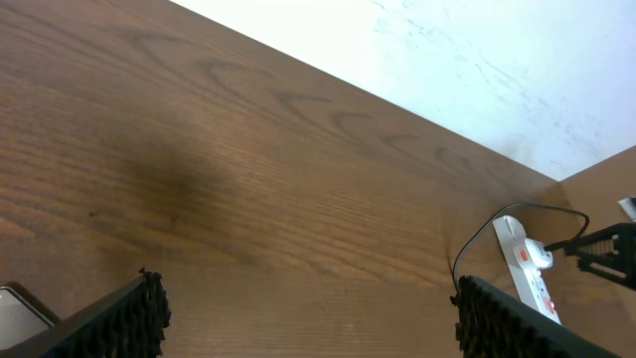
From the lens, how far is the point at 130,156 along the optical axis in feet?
1.02

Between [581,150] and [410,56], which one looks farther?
[581,150]

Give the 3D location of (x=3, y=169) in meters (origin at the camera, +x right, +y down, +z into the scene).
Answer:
(-0.250, -0.008, 0.252)

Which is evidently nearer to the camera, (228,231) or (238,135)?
(228,231)

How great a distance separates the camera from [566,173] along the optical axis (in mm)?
923

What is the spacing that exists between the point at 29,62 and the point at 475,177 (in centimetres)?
72.0

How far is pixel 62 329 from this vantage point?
0.06 m

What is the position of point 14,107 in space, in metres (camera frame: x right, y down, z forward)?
(-0.265, -0.062, 0.277)

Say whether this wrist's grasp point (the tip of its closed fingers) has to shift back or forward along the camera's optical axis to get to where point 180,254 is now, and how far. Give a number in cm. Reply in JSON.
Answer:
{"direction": "forward", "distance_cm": 19.7}

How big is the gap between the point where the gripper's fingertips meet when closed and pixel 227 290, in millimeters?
232

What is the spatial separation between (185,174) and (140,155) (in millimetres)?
45

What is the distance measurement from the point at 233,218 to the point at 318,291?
0.12 m

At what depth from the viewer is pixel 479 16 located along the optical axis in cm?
49.7

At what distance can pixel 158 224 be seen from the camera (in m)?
0.29

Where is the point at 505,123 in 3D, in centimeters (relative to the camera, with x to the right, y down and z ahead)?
(41.4, -12.5, 72.0)

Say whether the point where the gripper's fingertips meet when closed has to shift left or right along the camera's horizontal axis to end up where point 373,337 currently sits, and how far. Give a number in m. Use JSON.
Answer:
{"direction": "right", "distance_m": 0.060}

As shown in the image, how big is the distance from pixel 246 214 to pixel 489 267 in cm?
43.4

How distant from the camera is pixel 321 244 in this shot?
38.3 centimetres

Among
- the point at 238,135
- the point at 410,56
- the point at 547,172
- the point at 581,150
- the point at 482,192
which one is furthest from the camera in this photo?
the point at 547,172

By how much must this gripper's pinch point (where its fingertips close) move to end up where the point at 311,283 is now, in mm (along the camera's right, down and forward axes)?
(-9, 79, 255)

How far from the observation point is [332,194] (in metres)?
0.43

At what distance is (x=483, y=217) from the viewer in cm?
62.0

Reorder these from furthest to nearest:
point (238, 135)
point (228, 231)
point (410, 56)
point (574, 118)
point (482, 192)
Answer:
point (574, 118) > point (482, 192) > point (410, 56) > point (238, 135) > point (228, 231)

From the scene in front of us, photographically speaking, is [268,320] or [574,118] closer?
[268,320]

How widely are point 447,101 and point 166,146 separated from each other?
53.7cm

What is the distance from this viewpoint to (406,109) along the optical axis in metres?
0.66

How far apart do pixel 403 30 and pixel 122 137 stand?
427 millimetres
